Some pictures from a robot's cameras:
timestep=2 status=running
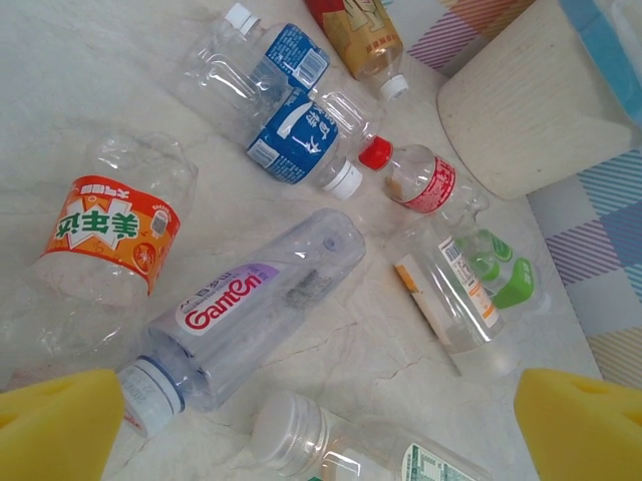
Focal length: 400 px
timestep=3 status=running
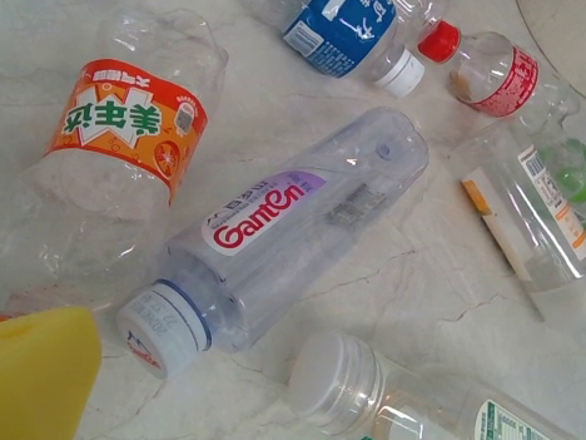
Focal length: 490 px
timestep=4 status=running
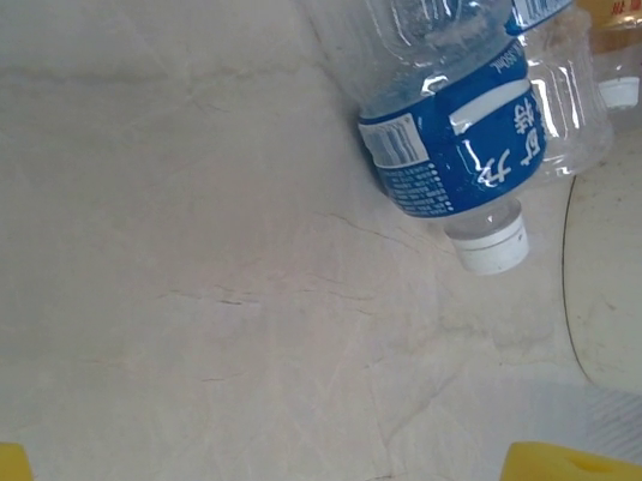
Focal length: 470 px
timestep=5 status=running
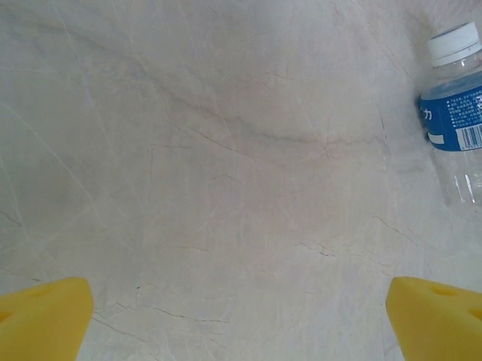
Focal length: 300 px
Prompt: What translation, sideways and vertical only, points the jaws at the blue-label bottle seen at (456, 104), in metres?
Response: right: 0.173, then up: 0.025

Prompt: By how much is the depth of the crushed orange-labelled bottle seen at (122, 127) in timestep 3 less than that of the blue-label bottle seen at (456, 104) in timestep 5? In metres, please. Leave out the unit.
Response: 0.056

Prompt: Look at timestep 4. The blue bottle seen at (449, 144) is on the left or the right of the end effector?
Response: right

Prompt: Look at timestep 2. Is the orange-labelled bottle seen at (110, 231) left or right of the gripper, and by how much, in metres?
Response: left: 0.090

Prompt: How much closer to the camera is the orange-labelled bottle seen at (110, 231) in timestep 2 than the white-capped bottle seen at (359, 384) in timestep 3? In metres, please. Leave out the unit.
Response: 0.034

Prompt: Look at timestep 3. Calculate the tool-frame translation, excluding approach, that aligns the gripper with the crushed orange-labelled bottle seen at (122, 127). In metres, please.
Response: left: 0.078, then up: 0.002

